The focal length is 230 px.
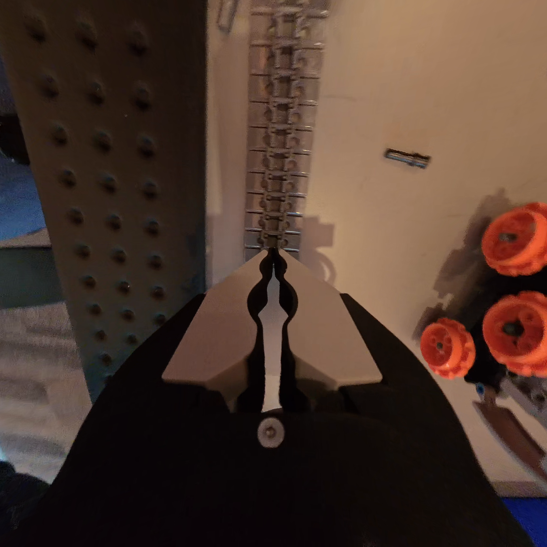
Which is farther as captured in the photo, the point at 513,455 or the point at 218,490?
the point at 513,455

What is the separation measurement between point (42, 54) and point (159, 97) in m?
0.06

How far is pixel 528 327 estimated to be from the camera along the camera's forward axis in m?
0.11

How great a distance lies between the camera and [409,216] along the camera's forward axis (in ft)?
0.49

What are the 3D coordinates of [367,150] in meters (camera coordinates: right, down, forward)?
(0.056, -0.074, 0.138)

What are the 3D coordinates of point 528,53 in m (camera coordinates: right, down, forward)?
(0.130, -0.112, 0.117)

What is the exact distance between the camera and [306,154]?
0.458 ft

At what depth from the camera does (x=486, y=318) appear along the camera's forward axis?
0.430 ft

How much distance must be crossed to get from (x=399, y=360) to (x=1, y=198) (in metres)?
0.29

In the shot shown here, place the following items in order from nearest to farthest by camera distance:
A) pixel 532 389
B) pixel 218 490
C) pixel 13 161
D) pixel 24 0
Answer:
pixel 218 490 → pixel 24 0 → pixel 532 389 → pixel 13 161

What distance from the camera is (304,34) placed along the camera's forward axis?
0.12 meters

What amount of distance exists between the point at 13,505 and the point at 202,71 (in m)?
0.32

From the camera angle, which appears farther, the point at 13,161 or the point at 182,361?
the point at 13,161

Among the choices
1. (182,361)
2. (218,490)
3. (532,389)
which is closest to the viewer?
(218,490)

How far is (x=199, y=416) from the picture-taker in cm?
5.2

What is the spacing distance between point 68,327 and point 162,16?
1.47m

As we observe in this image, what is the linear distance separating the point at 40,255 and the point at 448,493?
465mm

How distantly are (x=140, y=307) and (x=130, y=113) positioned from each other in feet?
0.38

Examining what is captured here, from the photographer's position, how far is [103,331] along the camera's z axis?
17.2 centimetres

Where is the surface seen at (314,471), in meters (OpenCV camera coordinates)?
(0.008, 0.038, 0.044)

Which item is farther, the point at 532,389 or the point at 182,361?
the point at 532,389

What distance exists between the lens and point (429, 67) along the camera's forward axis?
122mm

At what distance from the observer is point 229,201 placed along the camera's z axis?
152mm
